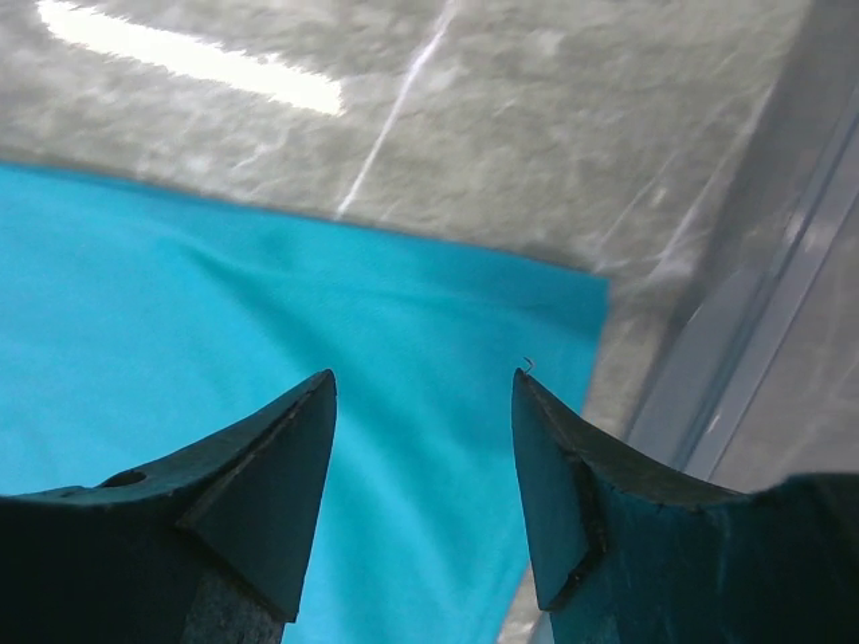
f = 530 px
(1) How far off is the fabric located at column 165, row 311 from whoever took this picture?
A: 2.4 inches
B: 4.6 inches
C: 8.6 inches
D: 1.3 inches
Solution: C: 8.6 inches
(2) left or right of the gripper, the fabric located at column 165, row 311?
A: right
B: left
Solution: B: left
